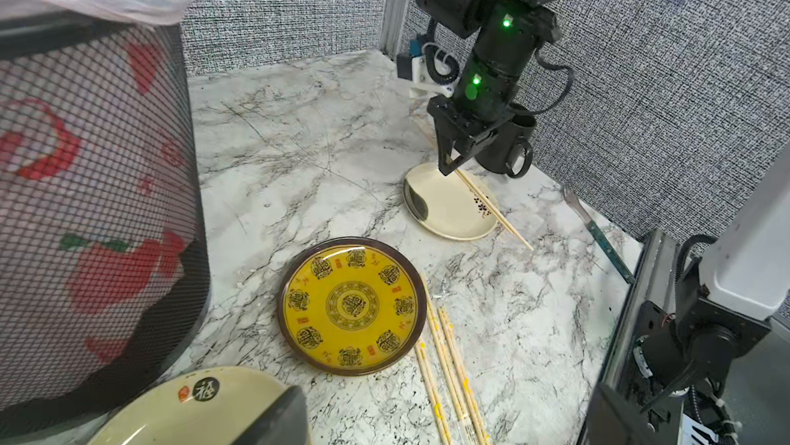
Input: ok so the black mug and the cream plate at (458, 218), which one is further away from the camera in this shot
Output: It would be the black mug.
Input: What's the camera depth reading for the yellow plate at (351, 307)?
Output: The depth is 348 mm.
Input: Edge to edge, how wide is the cream plate at (458, 218)?
Output: Around 137 mm, I'd say.
